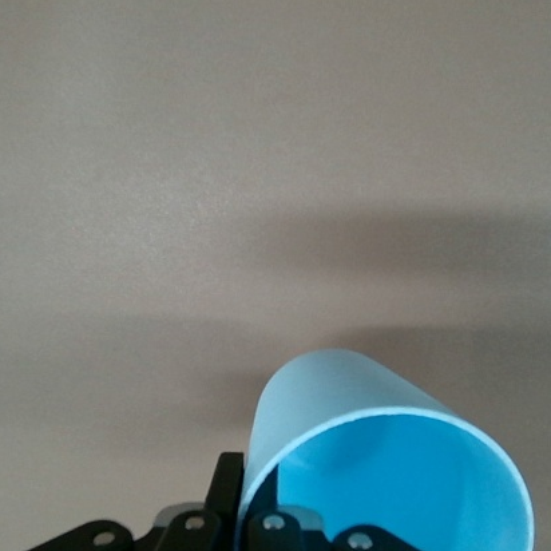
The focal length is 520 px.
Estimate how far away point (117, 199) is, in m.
0.26
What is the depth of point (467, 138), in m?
0.25
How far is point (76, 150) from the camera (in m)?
0.26
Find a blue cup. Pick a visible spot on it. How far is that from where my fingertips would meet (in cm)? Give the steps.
Where the fingertips would meet: at (247, 498), depth ~ 16.4 cm
Blue cup: at (365, 451), depth ~ 22.2 cm
Forward = object depth - fingertip depth = 22.2 - 16.4 = 5.8 cm
Right of the fingertips ~ 4.7 cm
Down from the fingertips ~ 0.2 cm
Straight-line distance = sqrt(forward**2 + right**2 + down**2) = sqrt(5.8**2 + 4.7**2 + 0.2**2) = 7.5 cm
